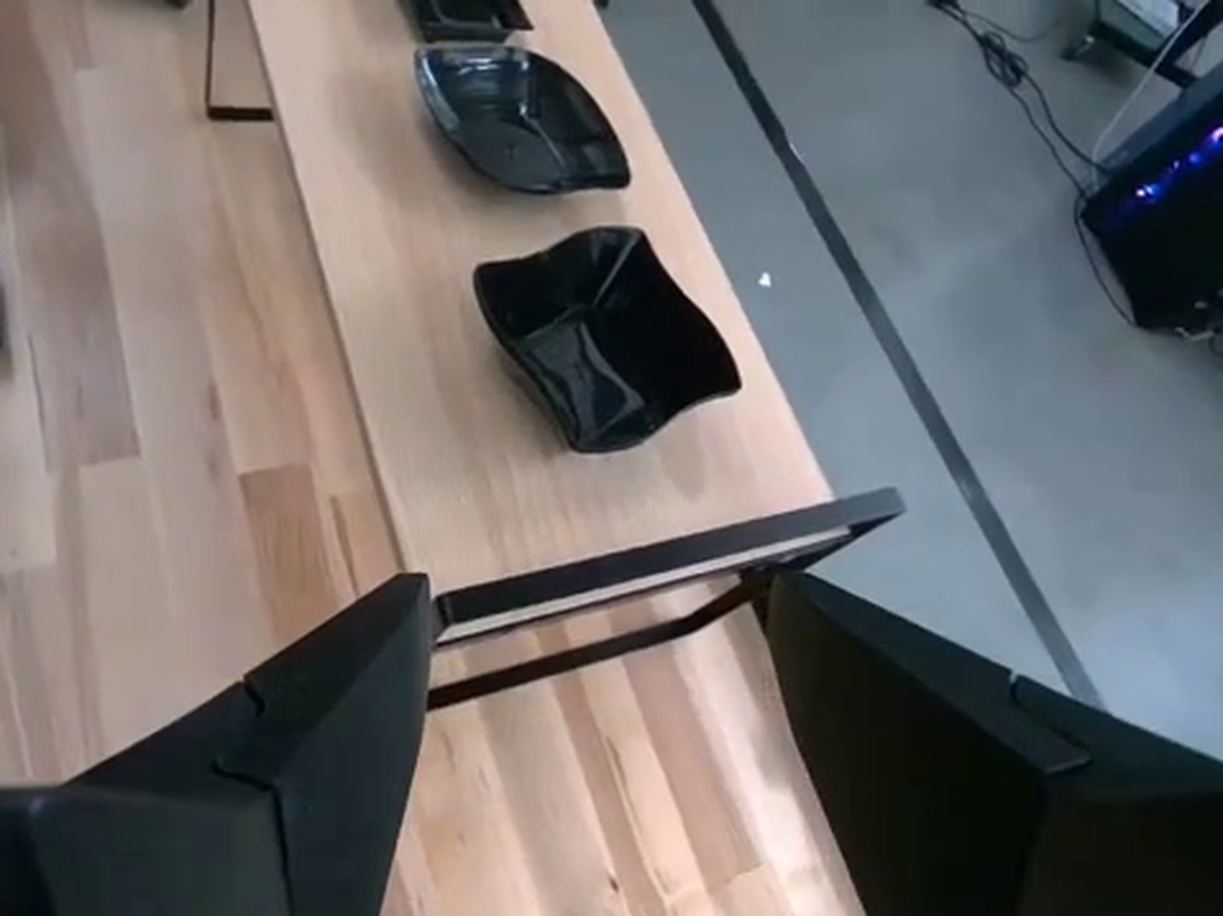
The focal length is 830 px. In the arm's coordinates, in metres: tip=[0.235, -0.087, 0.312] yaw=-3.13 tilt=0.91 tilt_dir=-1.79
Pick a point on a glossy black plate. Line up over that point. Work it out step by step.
Glossy black plate: at (612, 344)
Going straight down, the gripper lands at: (357, 837)
Error right in the picture ~ 0.069 m
Error up in the picture ~ 0.175 m
Picture right, in the arm's axes = (cos(yaw), sin(yaw)) = (cos(-3.13), sin(-3.13)) = (-1.000, -0.012)
Picture up, in the arm's axes = (-sin(yaw), cos(yaw)) = (0.012, -1.000)
Move = error right * picture right + error up * picture up = 0.069 * (-1.000, -0.012) + 0.175 * (0.012, -1.000) = (-0.067, -0.176) m
Goal = tip + move = (0.235, -0.087) + (-0.067, -0.176) = (0.168, -0.263) m
Length of the move = sqrt((-0.067)**2 + (-0.176)**2) = 0.188 m
Lined up already (within 0.02 m)? 0.188 >= 0.02, so no
